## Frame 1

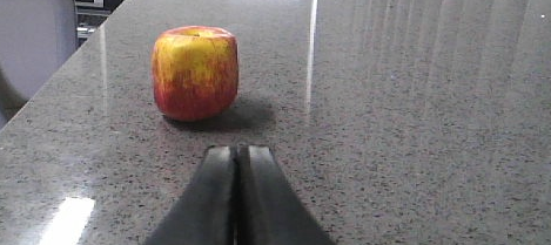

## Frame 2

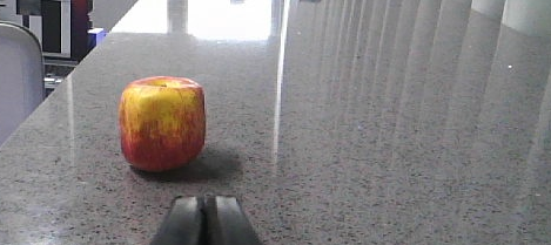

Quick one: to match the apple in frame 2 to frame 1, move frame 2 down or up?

up

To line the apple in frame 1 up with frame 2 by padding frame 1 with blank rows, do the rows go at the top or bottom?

top

